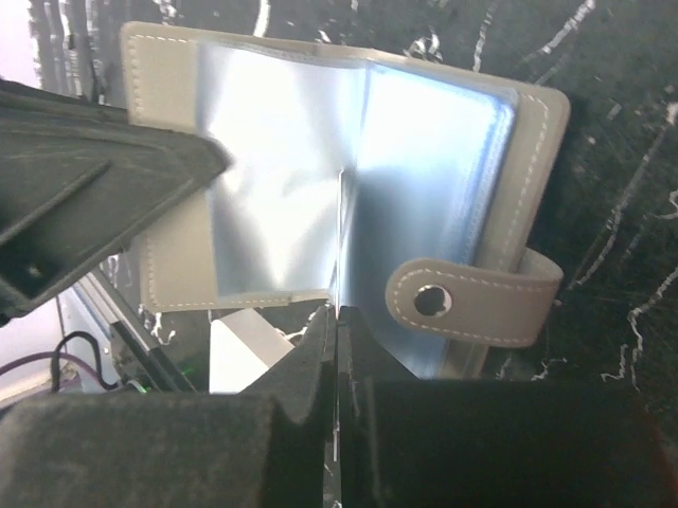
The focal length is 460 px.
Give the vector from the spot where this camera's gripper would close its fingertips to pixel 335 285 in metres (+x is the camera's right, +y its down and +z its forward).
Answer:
(-0.002, -0.008, 0.035)

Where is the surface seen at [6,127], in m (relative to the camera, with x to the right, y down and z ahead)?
(-0.098, -0.037, 0.135)

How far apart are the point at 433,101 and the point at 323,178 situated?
4.9 centimetres

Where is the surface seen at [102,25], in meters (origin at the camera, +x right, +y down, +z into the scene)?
(-0.162, -0.157, 0.316)

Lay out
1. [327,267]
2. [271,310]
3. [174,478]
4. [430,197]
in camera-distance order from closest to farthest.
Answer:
[174,478] < [430,197] < [327,267] < [271,310]

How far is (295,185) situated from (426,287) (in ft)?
0.233

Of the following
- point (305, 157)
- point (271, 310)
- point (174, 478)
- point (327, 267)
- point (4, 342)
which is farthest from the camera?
point (4, 342)

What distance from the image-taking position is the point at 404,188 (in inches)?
5.70

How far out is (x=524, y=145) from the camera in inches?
4.52

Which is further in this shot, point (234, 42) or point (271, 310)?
point (271, 310)

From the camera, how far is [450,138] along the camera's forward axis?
0.422ft

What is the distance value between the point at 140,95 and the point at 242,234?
5.7 centimetres

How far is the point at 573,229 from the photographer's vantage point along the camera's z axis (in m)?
0.129

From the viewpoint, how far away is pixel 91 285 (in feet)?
1.693

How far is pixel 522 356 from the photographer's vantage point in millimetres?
151

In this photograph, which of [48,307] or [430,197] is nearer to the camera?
[430,197]

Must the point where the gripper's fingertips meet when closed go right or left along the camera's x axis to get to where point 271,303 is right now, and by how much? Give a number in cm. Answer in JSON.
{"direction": "left", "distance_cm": 2.8}

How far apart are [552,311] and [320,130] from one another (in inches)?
3.72

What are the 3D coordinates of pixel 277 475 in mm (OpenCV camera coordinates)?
(-5, 18, 38)

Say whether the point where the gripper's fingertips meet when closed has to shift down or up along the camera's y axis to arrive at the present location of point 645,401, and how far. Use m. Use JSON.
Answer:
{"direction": "down", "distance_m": 0.021}

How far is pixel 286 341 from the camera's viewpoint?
0.251 metres

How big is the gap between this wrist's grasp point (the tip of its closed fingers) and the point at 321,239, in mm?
38

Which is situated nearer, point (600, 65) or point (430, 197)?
point (600, 65)

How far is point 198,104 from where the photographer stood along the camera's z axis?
148mm

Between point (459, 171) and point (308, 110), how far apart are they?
0.180 ft

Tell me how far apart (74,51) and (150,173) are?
28.9cm

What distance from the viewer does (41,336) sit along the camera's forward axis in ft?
2.191
